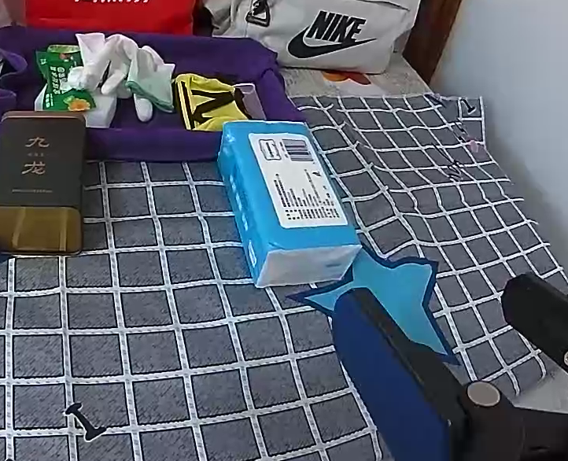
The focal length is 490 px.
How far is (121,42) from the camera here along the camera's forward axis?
0.491 meters

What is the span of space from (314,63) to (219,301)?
42.5 cm

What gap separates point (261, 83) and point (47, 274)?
14.18 inches

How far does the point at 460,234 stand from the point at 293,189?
0.238 m

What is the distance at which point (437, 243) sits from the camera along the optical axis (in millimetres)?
515

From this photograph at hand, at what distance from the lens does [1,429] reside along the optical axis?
0.874ft

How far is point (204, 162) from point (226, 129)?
0.055 meters

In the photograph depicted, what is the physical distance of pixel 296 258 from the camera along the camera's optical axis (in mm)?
393

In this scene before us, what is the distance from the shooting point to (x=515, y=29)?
0.709 meters

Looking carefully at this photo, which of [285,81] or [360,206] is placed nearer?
[360,206]

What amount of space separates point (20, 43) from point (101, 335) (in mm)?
389

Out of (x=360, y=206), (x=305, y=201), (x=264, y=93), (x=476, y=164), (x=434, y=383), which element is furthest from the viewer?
(x=476, y=164)

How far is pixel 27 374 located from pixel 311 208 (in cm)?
26.1

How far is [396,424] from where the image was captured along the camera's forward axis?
93 mm

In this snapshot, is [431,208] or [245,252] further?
[431,208]

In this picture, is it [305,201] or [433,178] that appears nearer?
[305,201]

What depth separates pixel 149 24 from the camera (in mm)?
572

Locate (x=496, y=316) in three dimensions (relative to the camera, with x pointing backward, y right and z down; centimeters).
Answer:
(-47.0, 22.8, 9.4)

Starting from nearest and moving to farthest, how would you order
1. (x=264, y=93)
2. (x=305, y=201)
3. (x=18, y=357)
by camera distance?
1. (x=18, y=357)
2. (x=305, y=201)
3. (x=264, y=93)

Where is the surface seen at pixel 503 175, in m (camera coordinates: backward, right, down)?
(-0.648, 0.322, -0.064)

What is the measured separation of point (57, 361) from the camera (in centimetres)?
31.2

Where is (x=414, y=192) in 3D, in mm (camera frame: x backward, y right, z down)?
(-554, 154, -39)

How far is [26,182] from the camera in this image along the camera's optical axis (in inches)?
13.04
